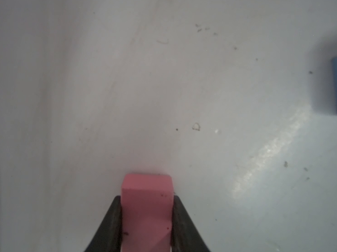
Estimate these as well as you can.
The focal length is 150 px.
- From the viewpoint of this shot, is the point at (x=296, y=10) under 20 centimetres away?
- yes
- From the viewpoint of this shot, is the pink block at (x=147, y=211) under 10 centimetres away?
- yes
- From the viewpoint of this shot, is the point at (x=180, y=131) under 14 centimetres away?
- yes
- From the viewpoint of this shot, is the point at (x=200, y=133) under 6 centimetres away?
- no
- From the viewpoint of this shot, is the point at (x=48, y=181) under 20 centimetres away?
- yes
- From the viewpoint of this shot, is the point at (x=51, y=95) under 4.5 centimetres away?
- no
